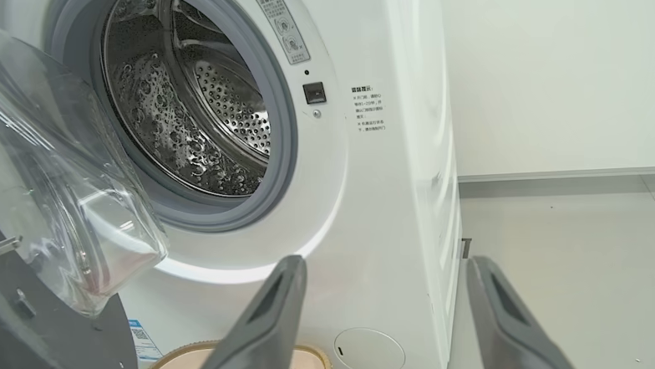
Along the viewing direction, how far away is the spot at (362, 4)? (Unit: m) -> 0.410 metres
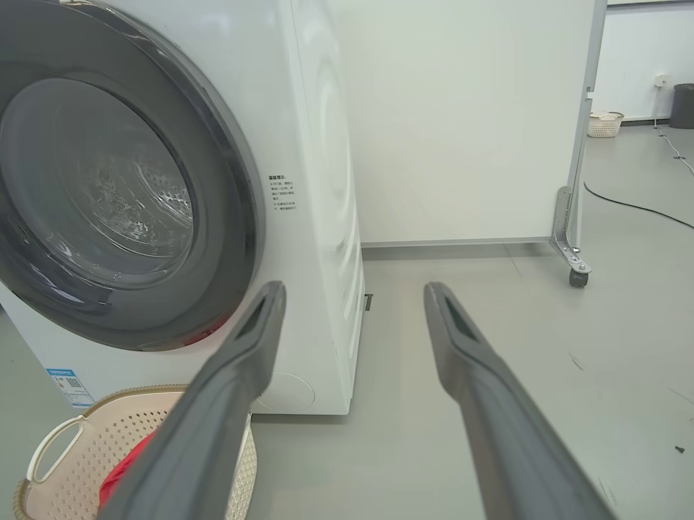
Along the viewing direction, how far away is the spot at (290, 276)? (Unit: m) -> 0.514 metres
